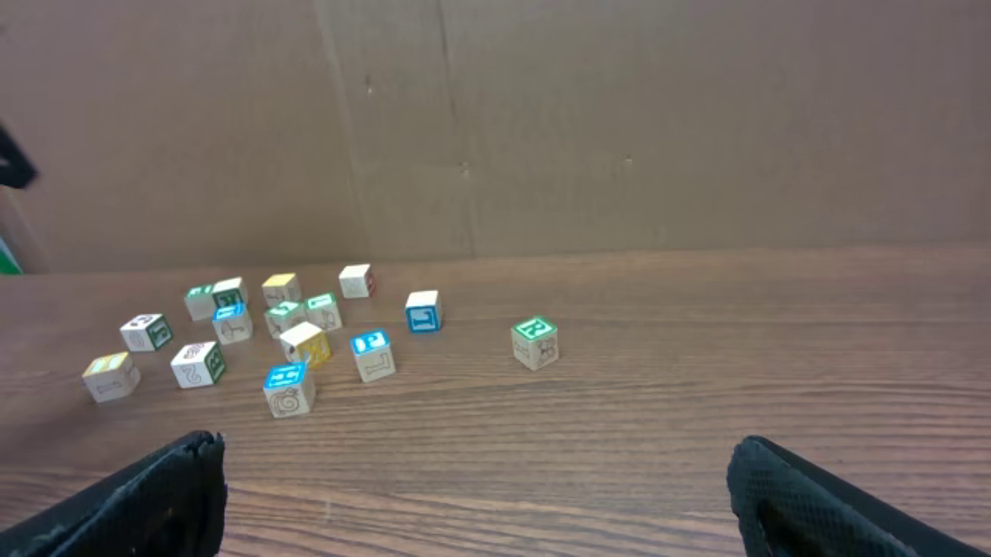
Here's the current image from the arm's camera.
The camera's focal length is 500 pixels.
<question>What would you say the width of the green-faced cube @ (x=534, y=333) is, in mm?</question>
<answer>Approximately 42 millimetres</answer>
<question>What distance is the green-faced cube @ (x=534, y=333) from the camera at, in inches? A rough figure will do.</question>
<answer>Approximately 16 inches</answer>
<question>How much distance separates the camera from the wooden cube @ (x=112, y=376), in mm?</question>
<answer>Approximately 451 millimetres</answer>
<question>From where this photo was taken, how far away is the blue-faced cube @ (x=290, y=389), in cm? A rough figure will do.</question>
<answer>Approximately 39 centimetres</answer>
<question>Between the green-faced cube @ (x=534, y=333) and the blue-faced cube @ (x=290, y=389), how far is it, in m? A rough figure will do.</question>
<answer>Approximately 0.20 metres</answer>
